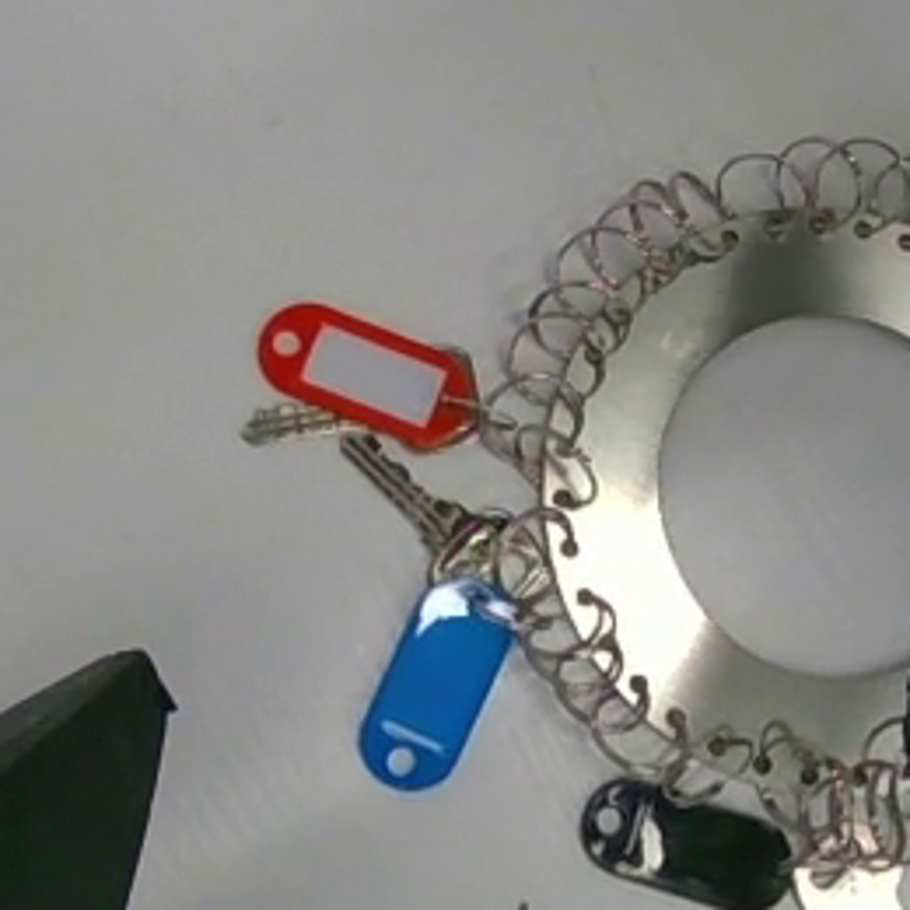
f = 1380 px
Operator: Would you need to subtract from the small key at pixel x=859, y=908's x-coordinate to reach the centre's x?
Robot: Yes
Operator: To move the small key at pixel x=859, y=908 away from the middle of the image, do I slide it left or right?
Robot: Right
Operator: If the robot collected items in top-down order as shown in the photo, which of the small key at pixel x=859, y=908 or the red tag at pixel x=400, y=383 would be collected earlier?
Robot: The red tag
